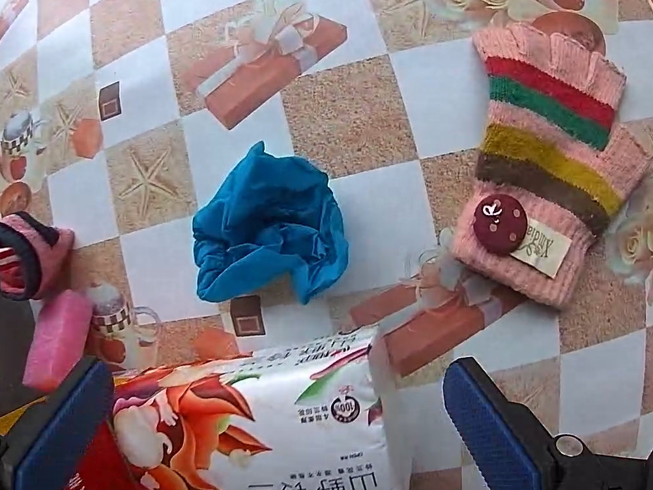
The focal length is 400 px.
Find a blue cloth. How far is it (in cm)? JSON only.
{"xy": [269, 231], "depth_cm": 18.9}
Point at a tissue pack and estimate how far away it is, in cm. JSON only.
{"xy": [273, 440], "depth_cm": 17.0}
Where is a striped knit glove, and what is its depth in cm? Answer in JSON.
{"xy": [543, 173], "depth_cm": 17.1}
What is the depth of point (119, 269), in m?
0.266
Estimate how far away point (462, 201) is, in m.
0.197
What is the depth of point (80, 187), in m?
0.271
